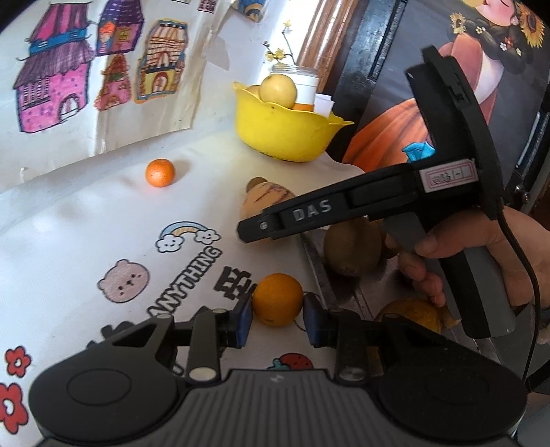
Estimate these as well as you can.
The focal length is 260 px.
What depth would a depth sensor at the camera report for point (x=448, y=350), in centimeters? No need to be exact.
Answer:
6
Looking at this photo, what's the depth of point (x=275, y=110), in centimeters? No need to be exact.
Answer:
33
checking depth order, point (x=143, y=265) or point (x=287, y=121) nearer the camera?
Answer:
point (x=143, y=265)
How far back from the lens is point (x=207, y=109), in centimeters? No need to be exact.
Answer:
37
Is point (x=374, y=294) farther from the camera than point (x=286, y=303), or is it the other way around?
Answer:
point (x=374, y=294)
